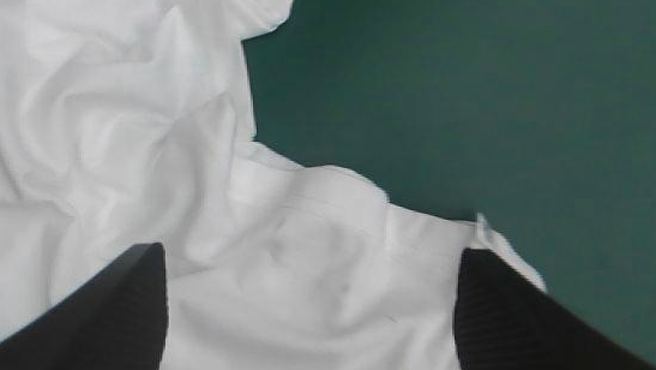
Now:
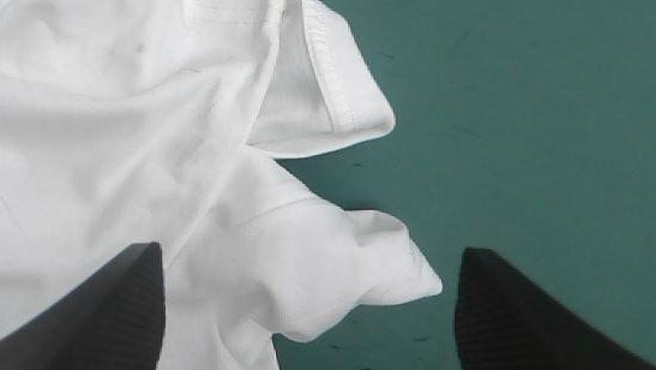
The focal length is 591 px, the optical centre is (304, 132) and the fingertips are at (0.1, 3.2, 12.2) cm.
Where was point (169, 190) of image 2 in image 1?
out of view
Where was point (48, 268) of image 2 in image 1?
out of view
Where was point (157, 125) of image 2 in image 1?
[350, 362]
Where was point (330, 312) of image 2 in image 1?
out of view
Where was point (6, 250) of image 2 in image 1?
out of view
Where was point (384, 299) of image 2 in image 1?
out of view
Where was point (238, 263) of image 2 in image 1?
out of view
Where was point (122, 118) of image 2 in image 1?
[322, 356]
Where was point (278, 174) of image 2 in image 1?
out of view
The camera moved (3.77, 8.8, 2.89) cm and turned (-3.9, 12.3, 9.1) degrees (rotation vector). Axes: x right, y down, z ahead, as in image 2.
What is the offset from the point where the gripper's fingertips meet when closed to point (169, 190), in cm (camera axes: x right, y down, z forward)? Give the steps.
Same point in image 1: out of view, so can't triangulate
Depth by eye ≈ 24.1 cm
Right of the camera = (x - centre x) × depth / focal length = (169 - 304) × 24.1 / 591 = -5.5 cm
Down from the camera = (y - centre y) × depth / focal length = (190 - 132) × 24.1 / 591 = 2.4 cm
From the fingertips = (right, down, depth) - fingertips = (-5.5, 2.4, 24.1) - (0.1, 3.2, 12.2) = (-5.6, -0.8, 11.9) cm
If I closed now, would that point be between the fingertips? no
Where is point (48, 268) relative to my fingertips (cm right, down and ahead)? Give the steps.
Same point in image 1: out of view, so can't triangulate
Depth by eye ≈ 24.0 cm
Right of the camera = (x - centre x) × depth / focal length = (48 - 304) × 24.0 / 591 = -10.4 cm
Down from the camera = (y - centre y) × depth / focal length = (268 - 132) × 24.0 / 591 = 5.5 cm
From the fingertips = (right, down, depth) - fingertips = (-10.4, 5.5, 24.0) - (0.1, 3.2, 12.2) = (-10.5, 2.3, 11.8) cm
If I closed now, would that point be between the fingertips? no
